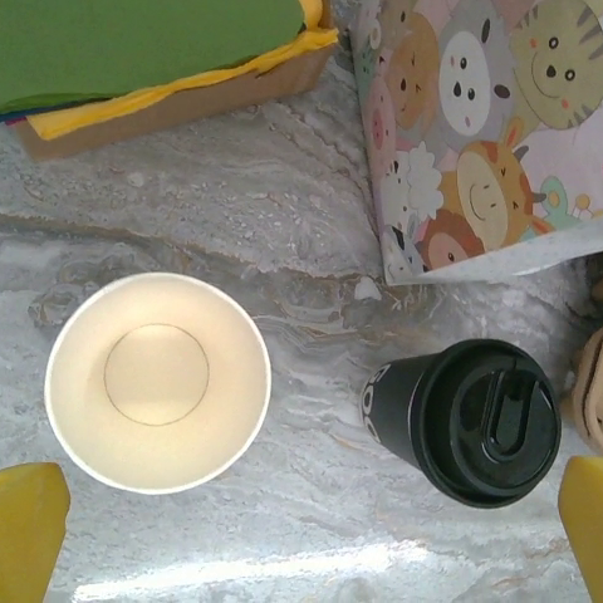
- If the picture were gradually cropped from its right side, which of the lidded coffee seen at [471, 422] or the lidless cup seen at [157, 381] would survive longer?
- The lidless cup.
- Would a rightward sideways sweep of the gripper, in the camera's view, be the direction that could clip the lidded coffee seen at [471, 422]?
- Yes.
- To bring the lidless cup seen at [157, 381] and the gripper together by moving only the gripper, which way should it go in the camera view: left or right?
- Left.
